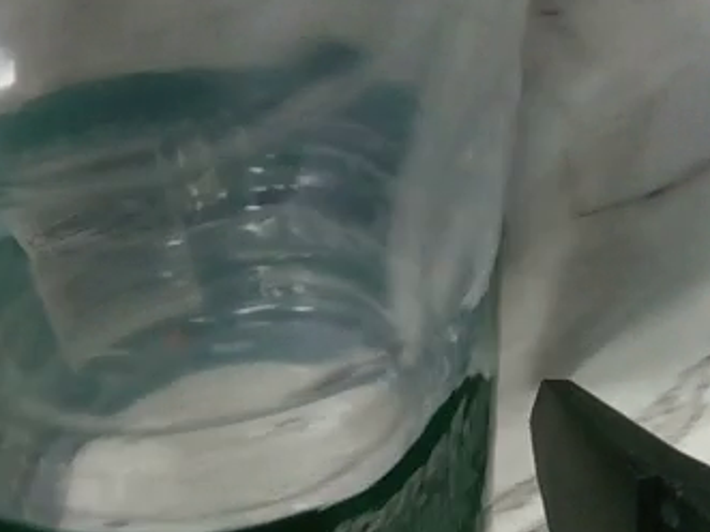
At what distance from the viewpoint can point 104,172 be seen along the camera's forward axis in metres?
0.111

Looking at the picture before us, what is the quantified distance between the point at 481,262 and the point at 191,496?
0.055m

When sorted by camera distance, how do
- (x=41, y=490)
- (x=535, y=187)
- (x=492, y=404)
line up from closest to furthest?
1. (x=41, y=490)
2. (x=535, y=187)
3. (x=492, y=404)

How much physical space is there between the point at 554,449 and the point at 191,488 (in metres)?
0.062

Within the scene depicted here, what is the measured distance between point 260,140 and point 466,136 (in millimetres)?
26

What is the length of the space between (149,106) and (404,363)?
43mm

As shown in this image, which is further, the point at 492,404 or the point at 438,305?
the point at 492,404

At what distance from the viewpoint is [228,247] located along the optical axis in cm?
11.0

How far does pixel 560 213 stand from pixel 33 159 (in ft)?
0.226

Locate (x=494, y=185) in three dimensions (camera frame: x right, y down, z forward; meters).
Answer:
(0.018, -0.011, 0.123)

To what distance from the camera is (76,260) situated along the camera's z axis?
10.8 cm

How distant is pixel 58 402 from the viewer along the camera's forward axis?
102 millimetres

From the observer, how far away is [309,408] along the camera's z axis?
10.2cm

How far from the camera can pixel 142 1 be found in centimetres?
10.5

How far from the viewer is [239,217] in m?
0.111

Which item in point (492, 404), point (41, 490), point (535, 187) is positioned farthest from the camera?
point (492, 404)

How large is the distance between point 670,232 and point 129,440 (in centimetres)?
7.8

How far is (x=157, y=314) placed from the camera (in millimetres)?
106

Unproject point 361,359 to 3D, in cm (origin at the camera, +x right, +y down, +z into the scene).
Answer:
(0.1, 1.1, 10.7)

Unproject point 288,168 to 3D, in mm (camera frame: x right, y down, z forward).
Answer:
(-8, -12, 113)

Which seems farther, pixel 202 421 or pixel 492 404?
pixel 492 404

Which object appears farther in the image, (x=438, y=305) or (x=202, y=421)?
(x=438, y=305)

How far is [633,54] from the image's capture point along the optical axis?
0.110 metres
